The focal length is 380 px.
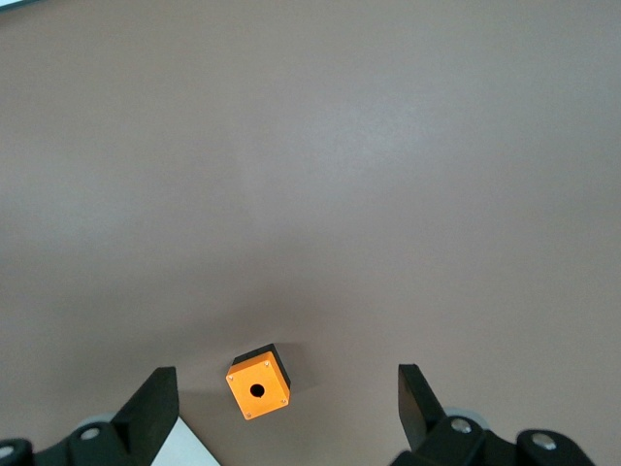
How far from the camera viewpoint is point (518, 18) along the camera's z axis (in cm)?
54.9

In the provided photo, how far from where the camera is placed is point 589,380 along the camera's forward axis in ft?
2.043

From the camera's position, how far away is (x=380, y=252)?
59.8cm

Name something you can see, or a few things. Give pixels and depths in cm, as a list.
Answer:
- orange cube [257, 388]: 57.1 cm

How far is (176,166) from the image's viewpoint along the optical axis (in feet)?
1.908

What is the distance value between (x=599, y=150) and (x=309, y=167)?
44.8cm

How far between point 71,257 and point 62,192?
0.105 m

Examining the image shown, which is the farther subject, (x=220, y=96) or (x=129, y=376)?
(x=129, y=376)

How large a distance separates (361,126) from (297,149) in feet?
0.339

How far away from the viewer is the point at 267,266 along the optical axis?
601mm

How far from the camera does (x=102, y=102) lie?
1.869 ft

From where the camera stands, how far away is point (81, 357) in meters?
0.623

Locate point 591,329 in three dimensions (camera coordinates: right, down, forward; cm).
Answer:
(45.8, 15.6, 61.1)

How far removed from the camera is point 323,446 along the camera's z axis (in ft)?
2.109

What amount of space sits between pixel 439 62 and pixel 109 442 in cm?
60.6

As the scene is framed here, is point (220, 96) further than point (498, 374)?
No

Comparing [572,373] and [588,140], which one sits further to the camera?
[572,373]

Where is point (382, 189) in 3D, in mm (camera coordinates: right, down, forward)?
(109, -70, 584)
